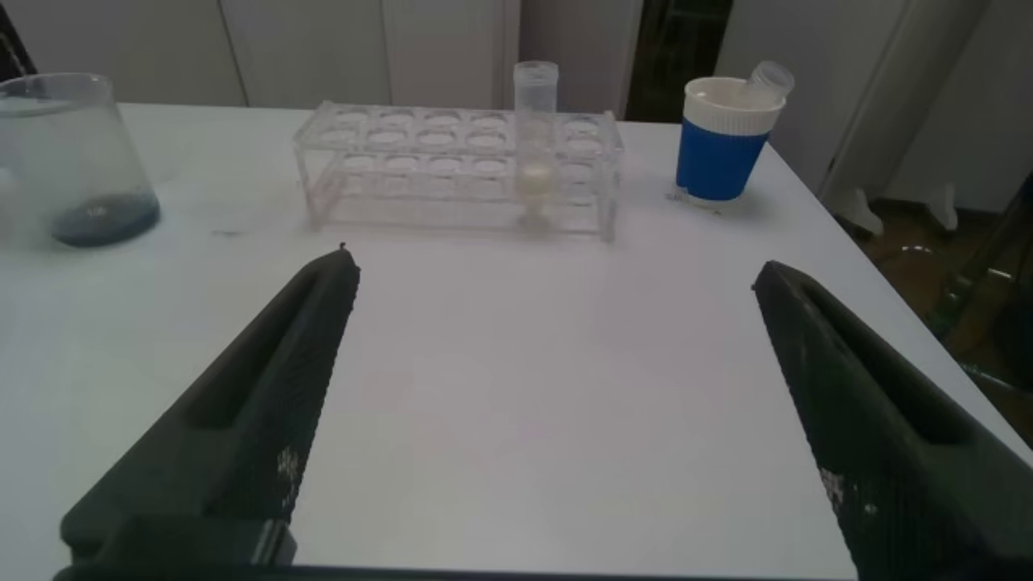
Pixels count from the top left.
**Tell me if the blue-sleeved paper cup at (727, 123) is wider than 3 centimetres. Return a boolean.**
true

**Longest visible extent of the blue-sleeved paper cup at (727, 123)? In cm, please. A rough figure will do. Leave out the unit.**
10

**Tell me the distance from the camera to the blue-sleeved paper cup at (727, 123). In cm, please. A rough figure will do. Leave out the unit.**
40

